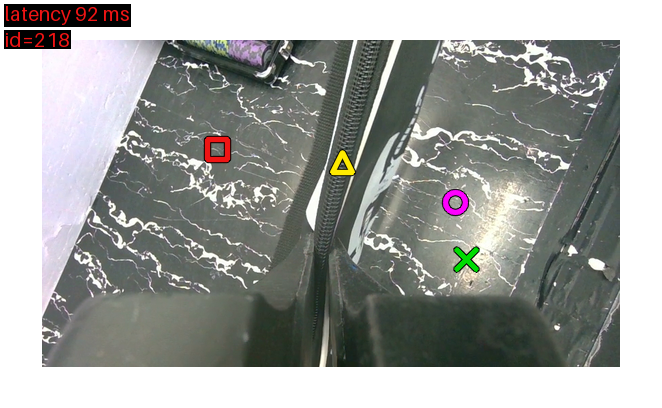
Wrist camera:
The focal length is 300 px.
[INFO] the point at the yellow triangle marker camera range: 11.0 centimetres.
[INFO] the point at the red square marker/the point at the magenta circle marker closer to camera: The point at the magenta circle marker.
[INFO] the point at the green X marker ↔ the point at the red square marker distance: 42.3 centimetres.
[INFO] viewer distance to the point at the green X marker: 39.2 centimetres.
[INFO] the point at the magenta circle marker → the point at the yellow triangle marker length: 33.9 centimetres.
